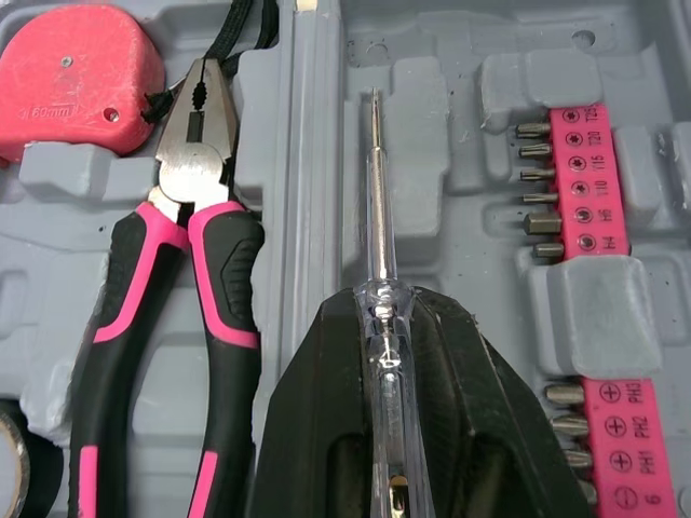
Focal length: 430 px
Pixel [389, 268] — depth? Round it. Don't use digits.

eleven centimetres

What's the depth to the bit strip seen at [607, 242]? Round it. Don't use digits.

eleven centimetres

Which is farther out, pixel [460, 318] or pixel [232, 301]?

pixel [232, 301]

